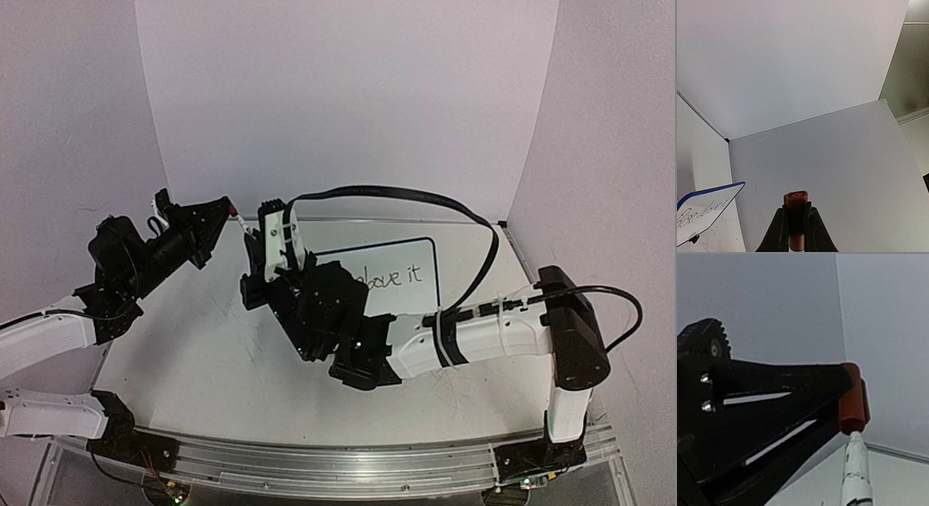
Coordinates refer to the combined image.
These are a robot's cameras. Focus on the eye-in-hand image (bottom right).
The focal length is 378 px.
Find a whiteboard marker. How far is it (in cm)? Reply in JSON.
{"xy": [856, 486], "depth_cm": 10.8}
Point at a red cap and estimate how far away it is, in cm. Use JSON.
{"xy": [854, 398], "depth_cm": 15.8}
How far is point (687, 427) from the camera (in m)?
0.127
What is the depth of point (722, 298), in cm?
57.4
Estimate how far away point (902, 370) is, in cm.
76.8
